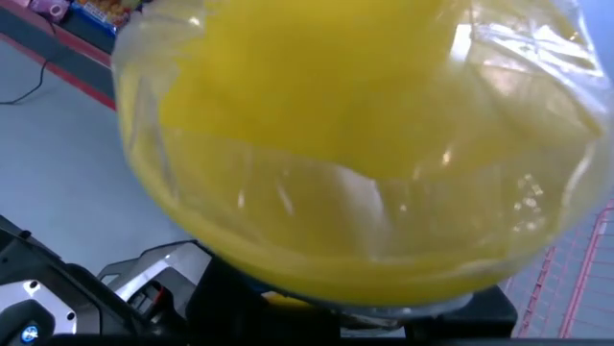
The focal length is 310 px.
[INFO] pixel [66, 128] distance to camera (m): 1.33
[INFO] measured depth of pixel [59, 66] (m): 1.25
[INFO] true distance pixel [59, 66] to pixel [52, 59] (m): 0.05
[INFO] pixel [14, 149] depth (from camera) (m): 1.32
